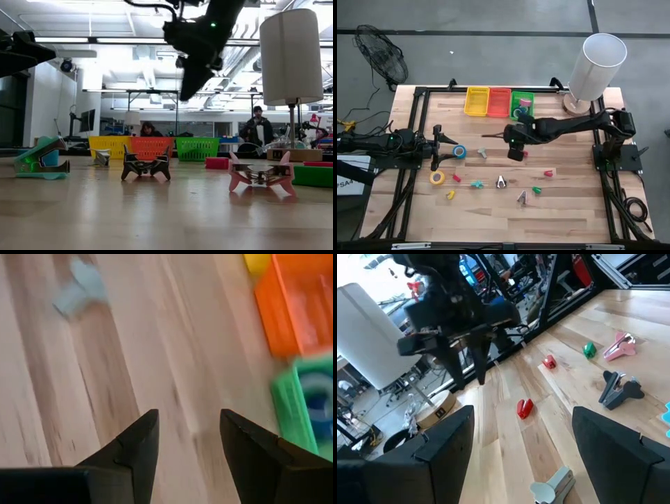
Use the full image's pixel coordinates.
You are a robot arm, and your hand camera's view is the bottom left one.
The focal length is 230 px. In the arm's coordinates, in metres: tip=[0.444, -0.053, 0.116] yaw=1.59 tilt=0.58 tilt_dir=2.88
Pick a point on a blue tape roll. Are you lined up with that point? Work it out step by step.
Blue tape roll: pixel (323, 395)
Going straight down, the gripper lands at: (160, 421)
Error right in the picture ~ 0.169 m
Error up in the picture ~ 0.026 m
Picture right, in the arm's axes = (cos(yaw), sin(yaw)) = (cos(1.59), sin(1.59)) = (-0.019, 1.000)
Picture up, in the arm's axes = (-sin(yaw), cos(yaw)) = (-1.000, -0.019)
Move = error right * picture right + error up * picture up = 0.169 * (-0.019, 1.000) + 0.026 * (-1.000, -0.019) = (-0.029, 0.169) m
Target = tip + move = (0.444, -0.053) + (-0.029, 0.169) = (0.415, 0.116) m
Length of the move = sqrt((-0.029)**2 + 0.169**2) = 0.171 m
Lined up (within 0.02 m)? 0.171 >= 0.02, so no
